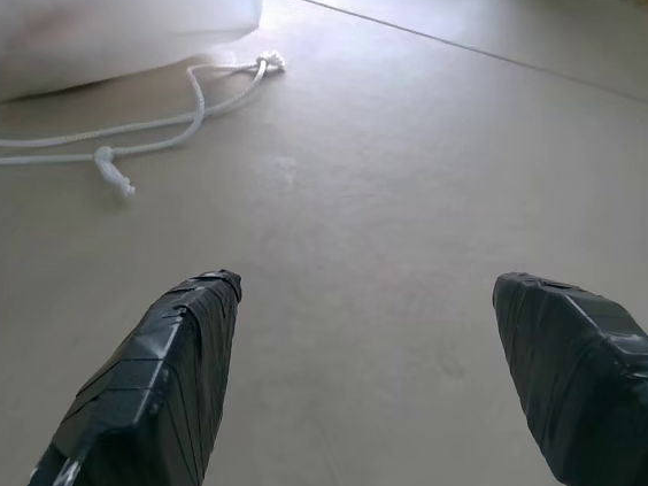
The scene depth at pixel (279, 328) is 146 mm.
The scene depth at pixel (384, 275) is 163 mm.
The scene depth at pixel (203, 294) is 83 mm.
The scene depth at pixel (284, 448) is 121 mm.
The scene depth at pixel (329, 334) is 146 mm.
The scene depth at pixel (166, 364) is 62 mm.
The image puts pixel (328, 121) at a depth of 226 mm.
